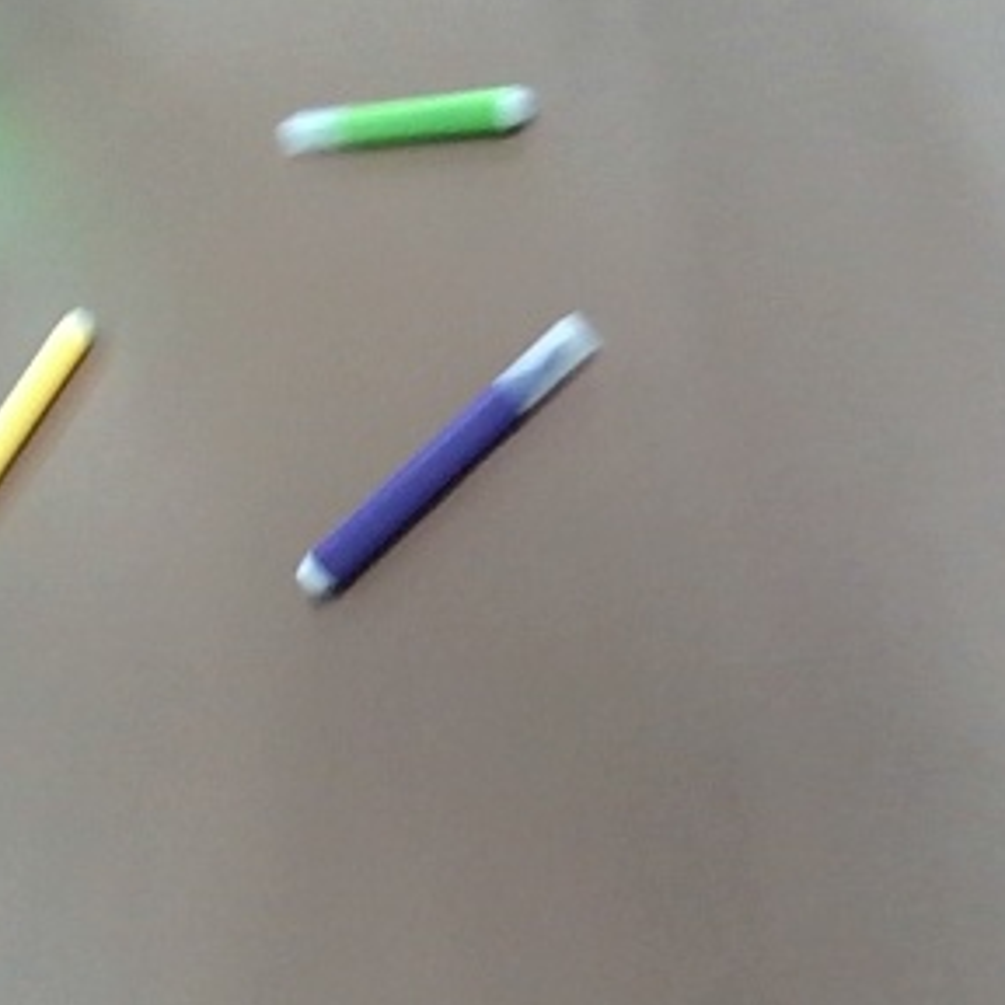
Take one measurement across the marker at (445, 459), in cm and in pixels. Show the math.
Physical size ~ 13.6 cm
Edges: (305, 591), (587, 326)
Size in pixels = sqrt((587 - 305)**2 + (591 - 326)**2) = 387 px
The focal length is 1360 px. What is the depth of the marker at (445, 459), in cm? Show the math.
Distance = focal length * physical size / size in pixels = 1360 * 13.6 / 387 = 47.8 cm
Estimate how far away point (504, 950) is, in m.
0.378
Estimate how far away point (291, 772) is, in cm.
44.5
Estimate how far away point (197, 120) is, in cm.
68.2
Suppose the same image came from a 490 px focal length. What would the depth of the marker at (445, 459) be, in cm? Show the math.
Distance = focal length * physical size / size in pixels = 490 * 13.6 / 387 = 17.2 cm
